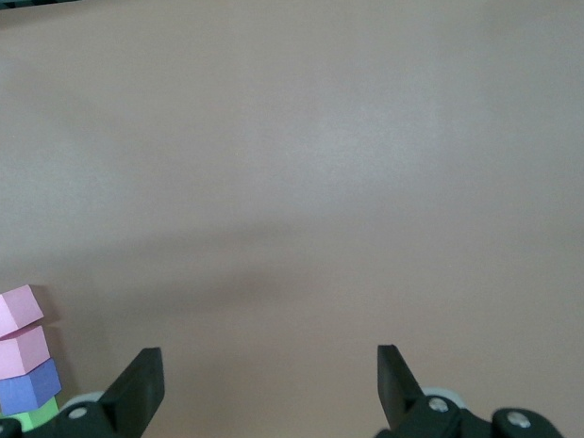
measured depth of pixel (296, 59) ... 58 cm.
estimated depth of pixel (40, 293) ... 64 cm.
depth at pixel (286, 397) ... 65 cm.
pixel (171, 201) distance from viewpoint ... 62 cm.
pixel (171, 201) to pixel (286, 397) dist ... 40 cm.
